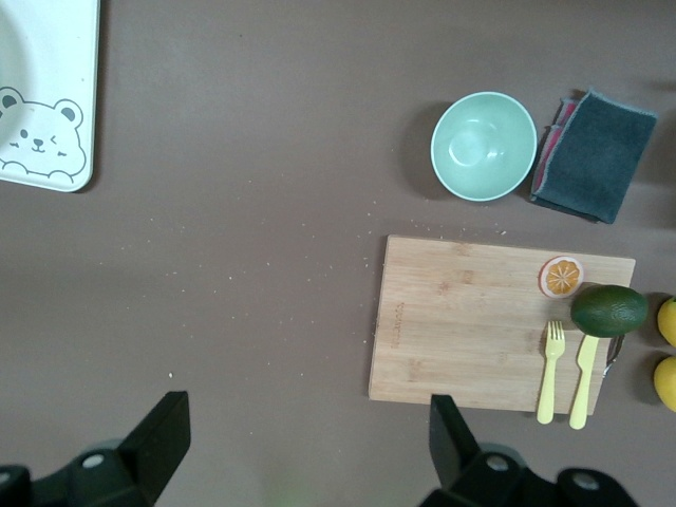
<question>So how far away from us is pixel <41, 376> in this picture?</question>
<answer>58.4 centimetres.</answer>
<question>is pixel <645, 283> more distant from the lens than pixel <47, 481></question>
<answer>Yes.</answer>
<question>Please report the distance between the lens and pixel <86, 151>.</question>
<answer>50.4 centimetres.</answer>
